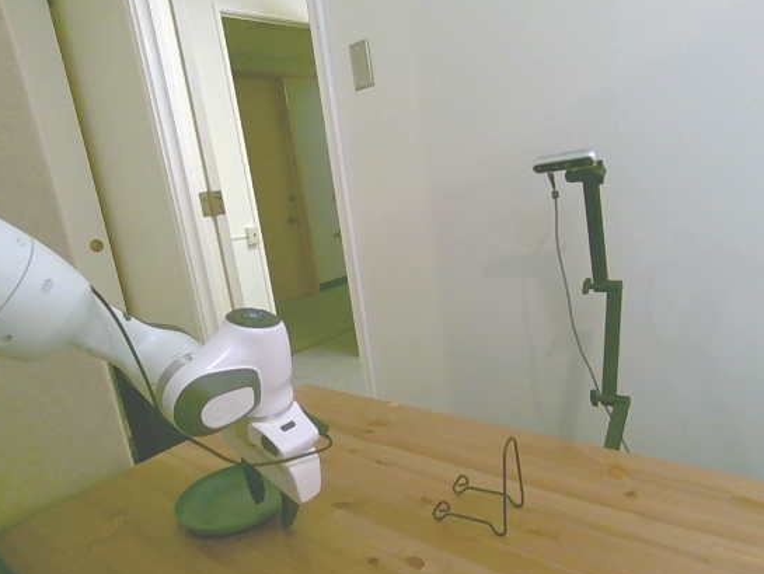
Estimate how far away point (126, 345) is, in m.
0.67
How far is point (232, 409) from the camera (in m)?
0.66
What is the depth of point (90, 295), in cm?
52.4
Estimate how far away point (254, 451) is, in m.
0.79
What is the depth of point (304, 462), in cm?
72.9
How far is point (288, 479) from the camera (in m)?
0.75
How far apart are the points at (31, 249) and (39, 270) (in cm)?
2.6
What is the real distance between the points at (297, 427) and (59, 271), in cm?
35.5
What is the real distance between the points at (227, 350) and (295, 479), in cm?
19.7
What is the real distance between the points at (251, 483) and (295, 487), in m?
0.16
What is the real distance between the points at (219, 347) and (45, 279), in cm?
22.0
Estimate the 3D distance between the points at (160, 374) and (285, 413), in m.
0.17
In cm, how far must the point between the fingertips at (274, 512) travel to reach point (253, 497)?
4.2
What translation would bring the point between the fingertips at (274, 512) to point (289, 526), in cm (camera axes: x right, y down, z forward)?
3.1, 0.9, -3.6
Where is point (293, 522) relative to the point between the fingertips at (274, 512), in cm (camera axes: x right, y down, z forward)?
3.6, 0.4, -3.3
